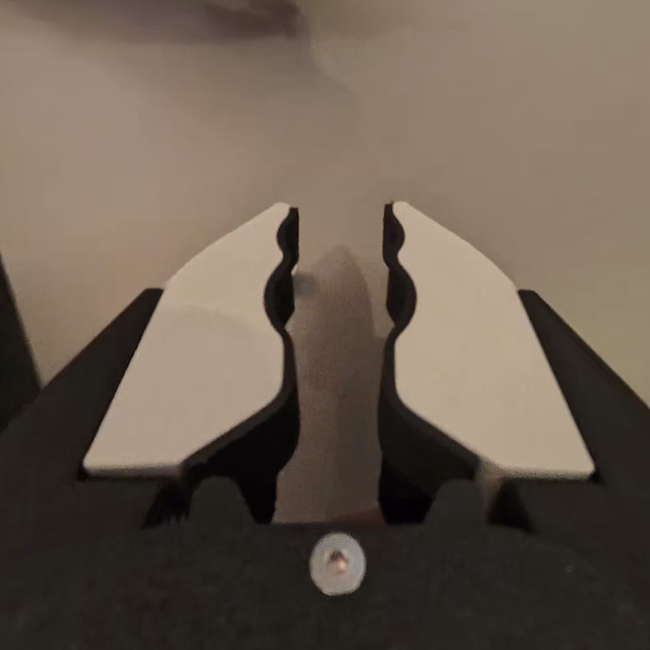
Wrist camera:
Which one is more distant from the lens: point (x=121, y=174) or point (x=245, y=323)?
From the camera's viewpoint, the farther of point (x=121, y=174) and point (x=245, y=323) is point (x=121, y=174).
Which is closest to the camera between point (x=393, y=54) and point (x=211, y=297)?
Between point (x=393, y=54) and point (x=211, y=297), the one that comes first in depth is point (x=211, y=297).
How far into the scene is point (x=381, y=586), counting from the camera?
In camera coordinates, point (x=381, y=586) has a depth of 5.3 cm.
